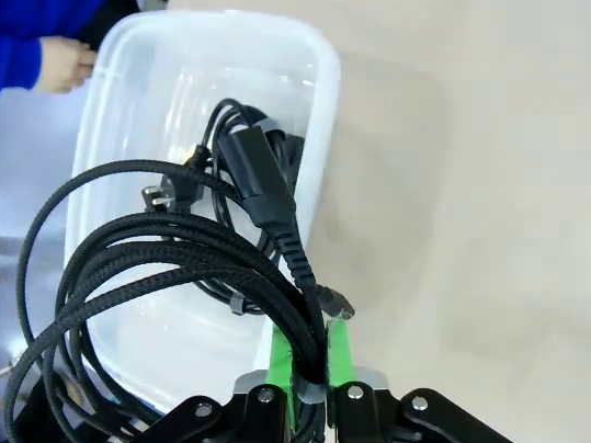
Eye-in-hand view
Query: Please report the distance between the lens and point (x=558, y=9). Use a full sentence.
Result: Relative to the camera, point (x=558, y=9) sits at a depth of 28.2 cm.
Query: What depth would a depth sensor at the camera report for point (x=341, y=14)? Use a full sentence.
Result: Point (x=341, y=14) has a depth from the camera of 34.8 cm.
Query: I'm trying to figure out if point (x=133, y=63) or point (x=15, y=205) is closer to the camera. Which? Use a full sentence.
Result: Measured from the camera, the closer of point (x=133, y=63) and point (x=15, y=205) is point (x=133, y=63).
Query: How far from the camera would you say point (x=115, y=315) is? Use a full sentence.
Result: Seen from the camera, point (x=115, y=315) lies at a depth of 39.5 cm.
